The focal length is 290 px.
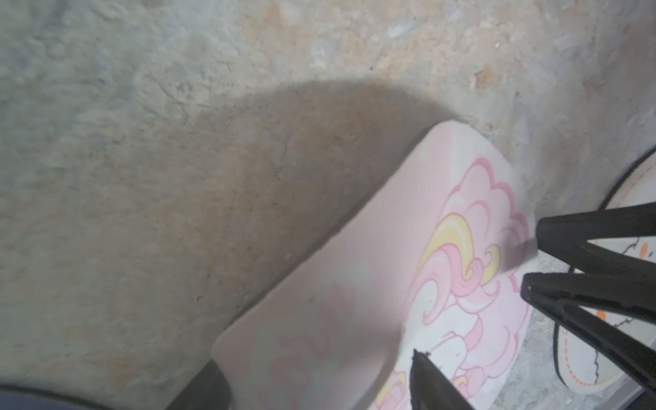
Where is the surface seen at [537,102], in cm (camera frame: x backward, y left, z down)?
(-11.9, -8.8, -4.0)

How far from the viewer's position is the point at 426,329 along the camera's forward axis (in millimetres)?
125

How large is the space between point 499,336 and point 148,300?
0.161 metres

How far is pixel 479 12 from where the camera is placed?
96 mm

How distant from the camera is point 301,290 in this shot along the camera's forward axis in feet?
0.310

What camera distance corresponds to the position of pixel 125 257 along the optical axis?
7.4cm

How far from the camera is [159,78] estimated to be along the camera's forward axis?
66 millimetres

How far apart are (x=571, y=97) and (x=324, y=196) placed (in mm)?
122

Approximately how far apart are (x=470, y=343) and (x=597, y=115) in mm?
120

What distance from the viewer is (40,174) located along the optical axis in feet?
0.206

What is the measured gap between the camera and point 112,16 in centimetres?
6.0

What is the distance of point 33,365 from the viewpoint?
0.072 m

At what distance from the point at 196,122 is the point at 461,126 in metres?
0.089

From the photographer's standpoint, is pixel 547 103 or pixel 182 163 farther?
pixel 547 103

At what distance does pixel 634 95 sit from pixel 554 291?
109mm

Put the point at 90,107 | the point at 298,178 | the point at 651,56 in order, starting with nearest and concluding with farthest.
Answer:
the point at 90,107
the point at 298,178
the point at 651,56

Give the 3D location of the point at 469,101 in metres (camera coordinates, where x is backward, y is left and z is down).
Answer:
(-0.105, -0.052, -0.036)

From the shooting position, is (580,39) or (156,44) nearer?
(156,44)

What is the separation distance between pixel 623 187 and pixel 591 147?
4.4 cm

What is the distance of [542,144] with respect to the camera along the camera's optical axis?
0.419 ft

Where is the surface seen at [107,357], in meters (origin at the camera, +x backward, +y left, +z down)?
(-0.079, 0.060, 0.039)

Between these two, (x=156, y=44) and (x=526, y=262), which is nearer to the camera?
(x=156, y=44)

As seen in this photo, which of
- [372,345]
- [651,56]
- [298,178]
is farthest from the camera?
[651,56]
